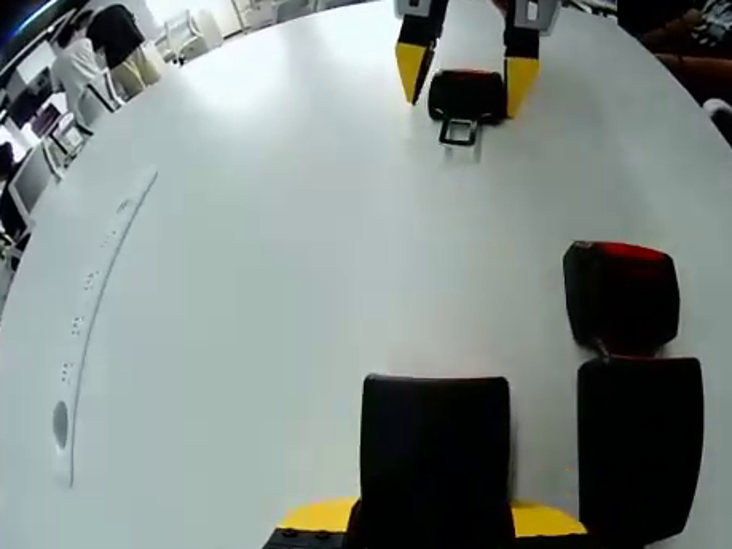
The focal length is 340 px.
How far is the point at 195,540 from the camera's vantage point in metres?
0.117

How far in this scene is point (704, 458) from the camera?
0.077m

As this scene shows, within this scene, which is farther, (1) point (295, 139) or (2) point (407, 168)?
(1) point (295, 139)

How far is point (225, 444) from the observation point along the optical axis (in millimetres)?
139

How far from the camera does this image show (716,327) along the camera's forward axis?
0.104 meters

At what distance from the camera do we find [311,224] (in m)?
0.188

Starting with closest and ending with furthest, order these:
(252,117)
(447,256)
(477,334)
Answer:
(477,334) → (447,256) → (252,117)

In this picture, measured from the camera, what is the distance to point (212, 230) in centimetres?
21.1

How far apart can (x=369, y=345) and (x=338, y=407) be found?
30 mm

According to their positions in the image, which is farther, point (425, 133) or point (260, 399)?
point (425, 133)

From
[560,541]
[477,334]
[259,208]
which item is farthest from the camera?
[259,208]

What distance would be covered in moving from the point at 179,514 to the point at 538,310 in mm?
210

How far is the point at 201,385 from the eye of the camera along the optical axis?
157 millimetres

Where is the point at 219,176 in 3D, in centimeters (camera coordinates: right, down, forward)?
(-11.7, -8.1, 24.2)

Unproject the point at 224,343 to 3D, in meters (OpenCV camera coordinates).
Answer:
(-0.076, 0.033, 0.165)

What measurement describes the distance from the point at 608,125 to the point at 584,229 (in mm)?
119

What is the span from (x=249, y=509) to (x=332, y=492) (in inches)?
1.75

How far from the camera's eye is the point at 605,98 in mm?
208

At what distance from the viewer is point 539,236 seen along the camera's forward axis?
0.501 feet

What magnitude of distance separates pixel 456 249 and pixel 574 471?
114 mm

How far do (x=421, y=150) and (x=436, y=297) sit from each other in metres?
0.102

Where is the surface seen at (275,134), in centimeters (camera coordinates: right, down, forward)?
(-7.6, -11.4, 25.0)
